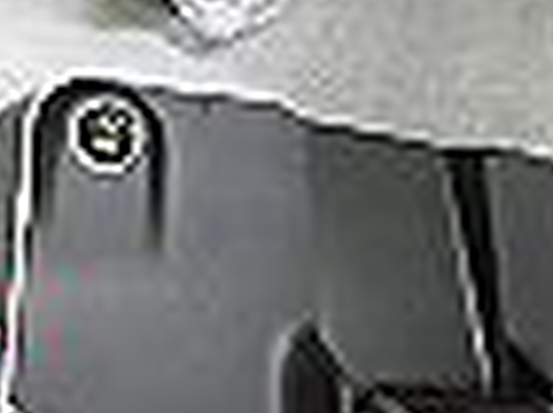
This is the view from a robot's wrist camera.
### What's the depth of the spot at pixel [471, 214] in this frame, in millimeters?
It's roughly 692 millimeters from the lens.

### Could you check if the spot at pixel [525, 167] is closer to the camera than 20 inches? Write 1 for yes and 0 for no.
0

